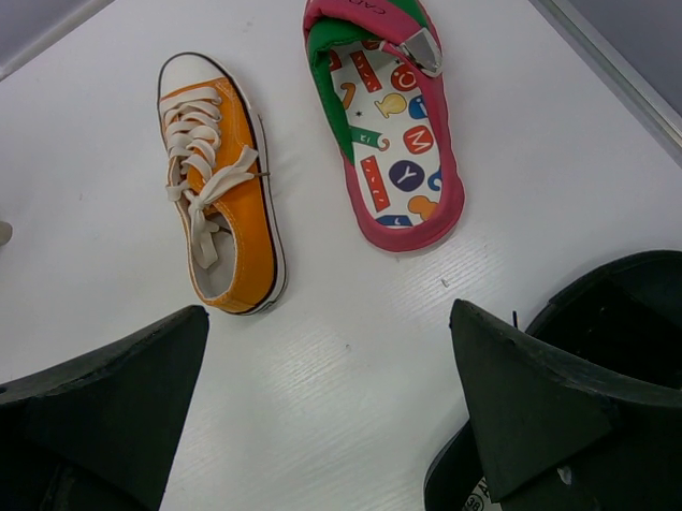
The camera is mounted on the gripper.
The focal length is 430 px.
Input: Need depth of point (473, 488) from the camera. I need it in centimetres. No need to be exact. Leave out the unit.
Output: 27
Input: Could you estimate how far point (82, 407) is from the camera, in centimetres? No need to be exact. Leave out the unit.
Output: 8
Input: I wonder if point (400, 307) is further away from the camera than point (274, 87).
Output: No
